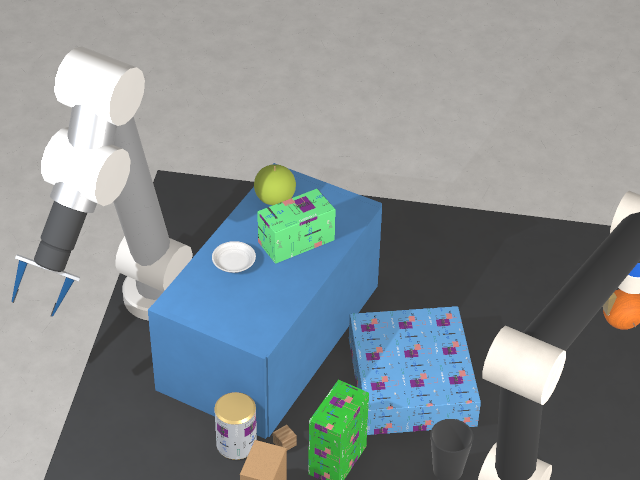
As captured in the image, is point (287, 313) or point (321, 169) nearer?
point (287, 313)

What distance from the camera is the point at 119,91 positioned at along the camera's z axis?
2.527 metres

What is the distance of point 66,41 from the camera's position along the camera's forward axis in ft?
17.081

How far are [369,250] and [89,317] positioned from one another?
1529 mm

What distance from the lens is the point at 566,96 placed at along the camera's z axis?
502.8 cm

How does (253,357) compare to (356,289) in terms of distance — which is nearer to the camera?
(253,357)

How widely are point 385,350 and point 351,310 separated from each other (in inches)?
5.99

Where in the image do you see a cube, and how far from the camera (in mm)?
(285,437), 2780 mm

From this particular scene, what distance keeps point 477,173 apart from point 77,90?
7.835 ft

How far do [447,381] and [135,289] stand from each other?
2.166ft

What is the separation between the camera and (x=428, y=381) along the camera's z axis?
2828 millimetres

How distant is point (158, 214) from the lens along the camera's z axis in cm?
285.6

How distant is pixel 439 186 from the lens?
15.433 feet

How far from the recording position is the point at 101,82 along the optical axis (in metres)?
2.516

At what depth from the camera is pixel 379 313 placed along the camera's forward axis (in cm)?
294.9

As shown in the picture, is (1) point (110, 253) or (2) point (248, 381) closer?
(2) point (248, 381)

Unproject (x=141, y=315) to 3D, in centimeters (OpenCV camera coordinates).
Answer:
(-35.3, 14.9, 301.6)

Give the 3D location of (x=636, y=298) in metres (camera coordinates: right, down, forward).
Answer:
(0.608, 0.112, 2.929)
